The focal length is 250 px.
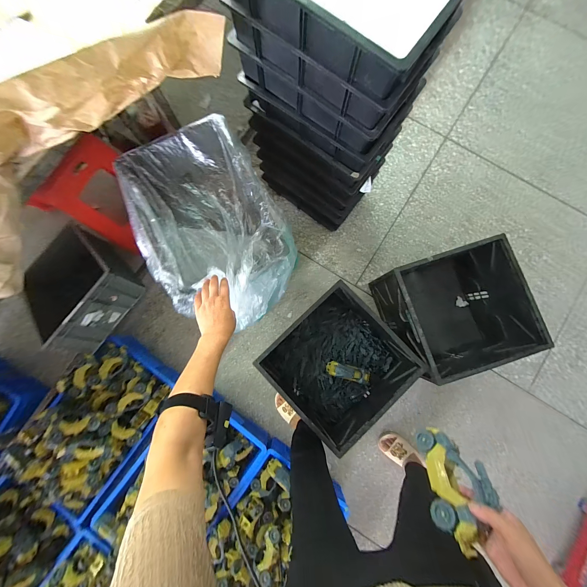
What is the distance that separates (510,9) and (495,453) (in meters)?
2.034

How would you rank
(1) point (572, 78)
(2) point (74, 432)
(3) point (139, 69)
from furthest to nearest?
1. (1) point (572, 78)
2. (2) point (74, 432)
3. (3) point (139, 69)

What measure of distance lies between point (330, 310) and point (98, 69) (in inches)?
36.49

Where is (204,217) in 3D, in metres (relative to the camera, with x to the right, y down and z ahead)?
(-0.256, -0.220, 0.722)

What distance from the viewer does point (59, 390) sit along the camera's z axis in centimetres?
96.6

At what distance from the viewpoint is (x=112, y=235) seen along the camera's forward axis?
1126 millimetres

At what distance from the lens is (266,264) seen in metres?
0.621

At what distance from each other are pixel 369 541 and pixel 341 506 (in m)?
0.269

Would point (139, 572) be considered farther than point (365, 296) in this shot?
No

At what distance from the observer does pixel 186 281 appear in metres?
0.655

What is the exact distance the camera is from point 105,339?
98.8 centimetres

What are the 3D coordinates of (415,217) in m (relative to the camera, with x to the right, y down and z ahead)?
(0.592, -0.368, 1.211)

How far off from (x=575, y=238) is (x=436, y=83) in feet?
3.153

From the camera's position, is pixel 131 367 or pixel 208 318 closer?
pixel 208 318

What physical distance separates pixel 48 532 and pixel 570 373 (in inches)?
85.67

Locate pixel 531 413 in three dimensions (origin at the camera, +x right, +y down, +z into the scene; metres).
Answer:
(0.986, 0.496, 1.037)

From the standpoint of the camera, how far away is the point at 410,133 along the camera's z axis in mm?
1236

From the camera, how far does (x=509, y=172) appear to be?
1.161 metres

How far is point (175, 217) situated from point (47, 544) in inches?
53.76

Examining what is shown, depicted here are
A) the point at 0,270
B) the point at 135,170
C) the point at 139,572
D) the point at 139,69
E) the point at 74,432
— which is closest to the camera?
the point at 139,572

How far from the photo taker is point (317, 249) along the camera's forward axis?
1.215 meters

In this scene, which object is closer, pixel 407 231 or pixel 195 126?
pixel 195 126

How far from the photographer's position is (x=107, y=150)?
89.7cm
